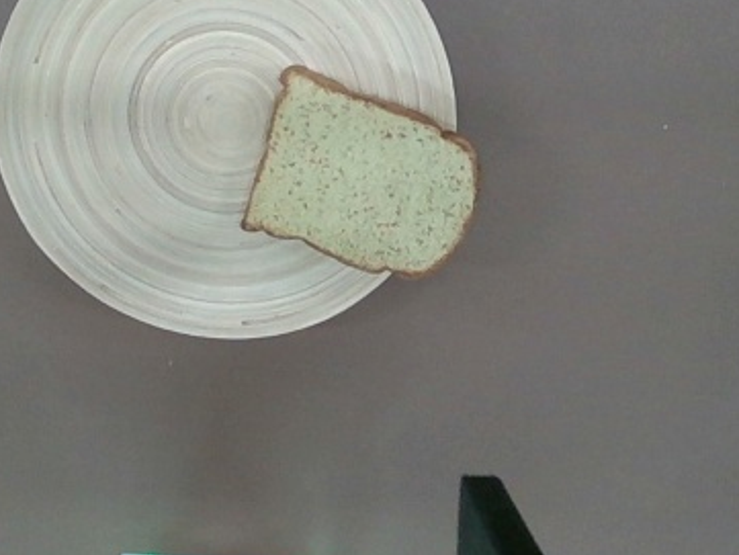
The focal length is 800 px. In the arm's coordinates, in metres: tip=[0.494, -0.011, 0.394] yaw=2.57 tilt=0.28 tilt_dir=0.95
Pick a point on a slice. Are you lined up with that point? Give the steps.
Slice: pixel (363, 175)
Going straight down, the gripper lands at: (268, 76)
Error right in the image ≈ 0.061 m
Error up in the image ≈ -0.057 m
Image right, in the arm's axes = (cos(yaw), sin(yaw)) = (cos(2.57), sin(2.57)) = (-0.841, 0.541)
Image up, in the arm's axes = (-sin(yaw), cos(yaw)) = (-0.541, -0.841)
Move = error right × image right + error up × image up = 0.061 × (-0.841, 0.541) + (-0.057) × (-0.541, -0.841) = (-0.020, 0.081) m
Goal = tip + move = (0.494, -0.011) + (-0.020, 0.081) = (0.474, 0.070) m
Distance to move = √((-0.020)² + 0.081²) = 0.083 m
Lined up (within 0.02 m)? 0.083 ≥ 0.02, so no
